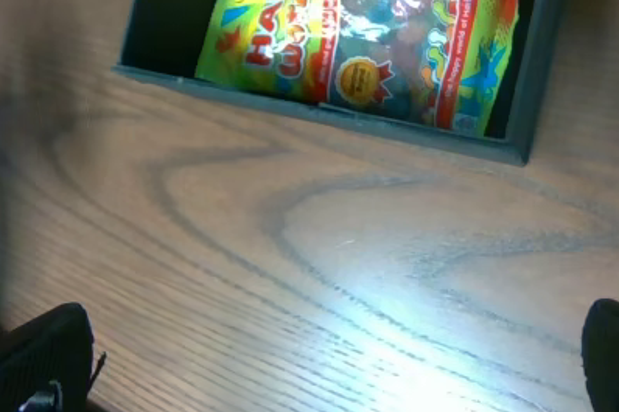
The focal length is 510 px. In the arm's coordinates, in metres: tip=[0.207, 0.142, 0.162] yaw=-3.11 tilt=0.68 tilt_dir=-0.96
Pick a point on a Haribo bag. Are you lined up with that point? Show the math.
Haribo bag: at (363, 20)
Spot straight below the gripper: (471, 265)
Offset right in the image ≈ -0.048 m
Offset up in the image ≈ 0.127 m
Image right, in the arm's axes = (cos(yaw), sin(yaw)) = (cos(-3.11), sin(-3.11)) = (-1.000, -0.032)
Image up, in the arm's axes = (-sin(yaw), cos(yaw)) = (0.032, -1.000)
Move = offset right · image right + offset up · image up = -0.048 · (-1.000, -0.032) + 0.127 · (0.032, -1.000) = (0.052, -0.125) m
Goal = tip + move = (0.207, 0.142) + (0.052, -0.125) = (0.259, 0.017) m
Length of the move = √(0.052² + (-0.125)²) = 0.135 m
Lined up (within 0.02 m)? 0.135 ≥ 0.02, so no
